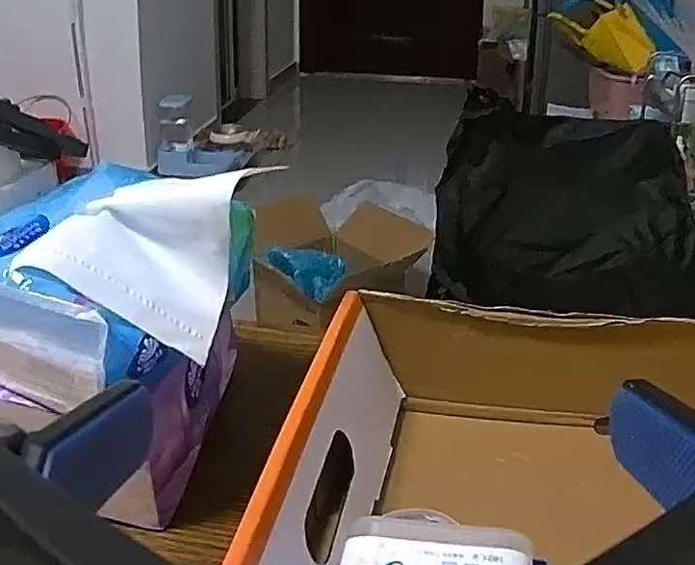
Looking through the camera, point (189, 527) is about 30.9 cm away.
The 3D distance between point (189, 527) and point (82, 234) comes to 13.8 cm.
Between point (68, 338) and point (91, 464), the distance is 16.2 cm.
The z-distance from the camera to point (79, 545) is 7.1 cm.
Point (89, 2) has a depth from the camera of 235.5 cm.
